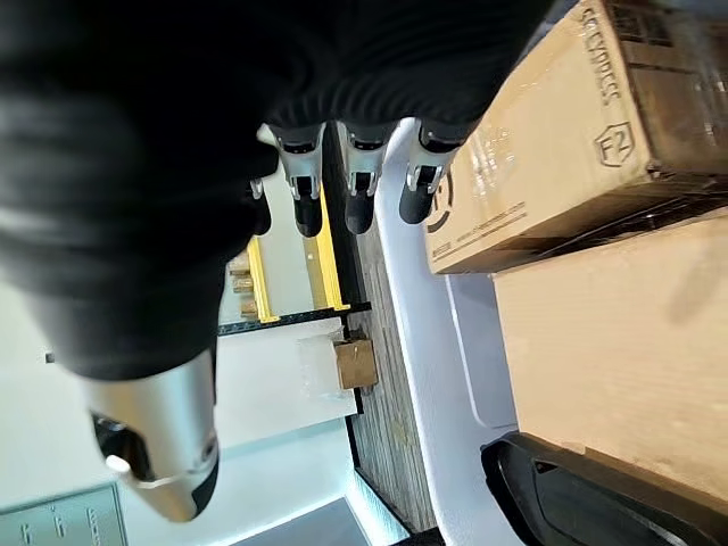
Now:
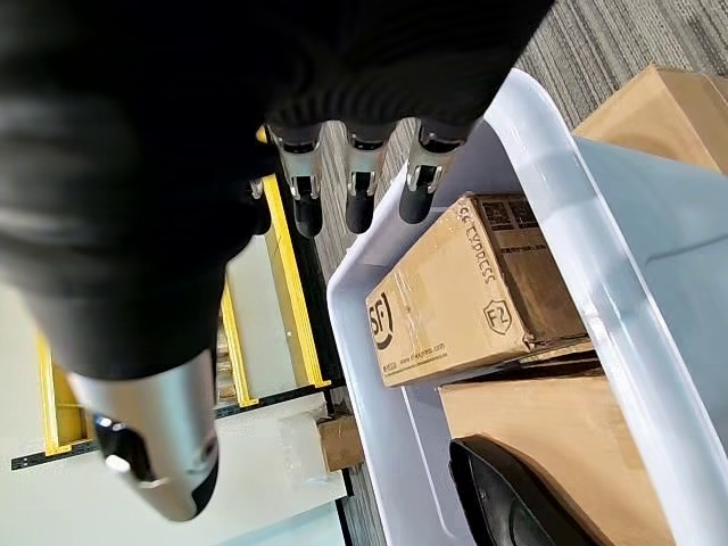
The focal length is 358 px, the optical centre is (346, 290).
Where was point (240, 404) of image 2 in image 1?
[261, 320]
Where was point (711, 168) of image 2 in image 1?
out of view
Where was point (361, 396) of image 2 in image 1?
[403, 284]
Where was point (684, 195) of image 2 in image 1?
out of view
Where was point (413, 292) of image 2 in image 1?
[491, 148]
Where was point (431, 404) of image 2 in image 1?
[479, 300]
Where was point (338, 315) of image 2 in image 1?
[385, 198]
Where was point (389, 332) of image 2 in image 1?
[447, 209]
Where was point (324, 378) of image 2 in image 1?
[344, 302]
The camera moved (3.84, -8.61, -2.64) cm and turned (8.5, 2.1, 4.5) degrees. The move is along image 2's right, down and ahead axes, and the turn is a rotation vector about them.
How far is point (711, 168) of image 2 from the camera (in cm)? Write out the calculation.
Match in image 1: out of view, so can't triangulate
Depth by eye ≈ 29.2 cm
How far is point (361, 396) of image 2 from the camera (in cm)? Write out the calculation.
Match in image 1: (403, 284)
Lens distortion: small
Without the rotation = (403, 284) rotated by (-8.5, -2.1, -4.5) degrees = (391, 333)
Disparity in y = 333 - 396 = -63 px
Pixels from centre = 333 - 290 = 43 px
Depth = (focal length · move down - pixels from centre · move ahead) / disparity = (358 · (-8.61) - 43 · (-2.64)) / (-63) = (-3082.38 - (-113.52)) / (-63) = -2968.86 / (-63) = 47.1 cm
